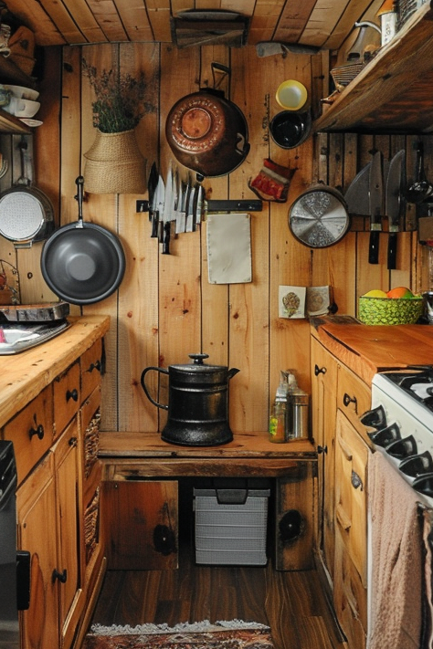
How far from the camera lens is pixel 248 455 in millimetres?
3163

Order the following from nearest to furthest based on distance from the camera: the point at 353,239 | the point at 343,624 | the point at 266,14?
the point at 343,624, the point at 266,14, the point at 353,239

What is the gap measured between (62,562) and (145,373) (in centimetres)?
136

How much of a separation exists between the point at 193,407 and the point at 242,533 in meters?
0.59

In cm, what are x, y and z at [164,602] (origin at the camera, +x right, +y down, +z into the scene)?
(-20, 110, 292)

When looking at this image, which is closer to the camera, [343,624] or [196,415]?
[343,624]

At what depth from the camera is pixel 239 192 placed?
11.3 feet

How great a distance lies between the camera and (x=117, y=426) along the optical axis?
11.7 ft

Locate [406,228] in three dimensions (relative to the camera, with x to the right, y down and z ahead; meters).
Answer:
(0.89, -0.45, 3.43)

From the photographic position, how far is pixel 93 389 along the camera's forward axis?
3.10m

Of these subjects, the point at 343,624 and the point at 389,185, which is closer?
the point at 343,624

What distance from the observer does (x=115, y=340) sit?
353 cm

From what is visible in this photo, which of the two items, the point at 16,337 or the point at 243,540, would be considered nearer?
the point at 16,337

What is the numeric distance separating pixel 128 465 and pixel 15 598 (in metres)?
1.60

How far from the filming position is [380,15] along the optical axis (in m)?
2.16

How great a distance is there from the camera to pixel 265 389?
3.54m

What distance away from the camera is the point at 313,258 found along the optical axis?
3.50 metres

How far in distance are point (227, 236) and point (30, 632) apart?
2124 mm

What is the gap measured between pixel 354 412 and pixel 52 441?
0.95 m

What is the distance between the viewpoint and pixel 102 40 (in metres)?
3.37

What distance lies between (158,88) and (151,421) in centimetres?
158

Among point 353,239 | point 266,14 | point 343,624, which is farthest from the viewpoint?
point 353,239

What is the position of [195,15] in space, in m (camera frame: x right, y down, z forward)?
(-0.08, -1.26, 2.98)
